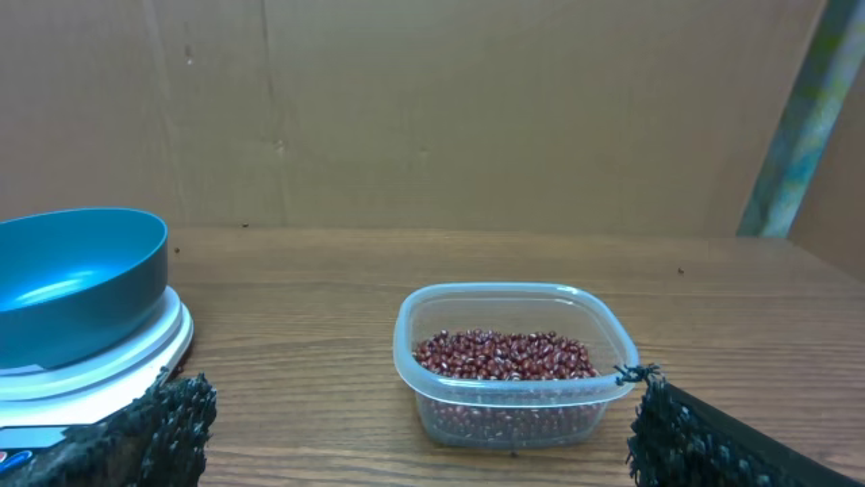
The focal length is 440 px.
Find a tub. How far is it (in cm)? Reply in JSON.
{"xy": [507, 305], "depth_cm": 35.4}
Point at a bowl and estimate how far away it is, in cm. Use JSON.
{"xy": [75, 276], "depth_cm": 39.4}
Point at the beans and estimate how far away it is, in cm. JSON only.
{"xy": [503, 355], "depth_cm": 32.1}
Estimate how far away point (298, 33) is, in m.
0.522
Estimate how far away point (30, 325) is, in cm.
27.0
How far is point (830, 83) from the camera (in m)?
0.545
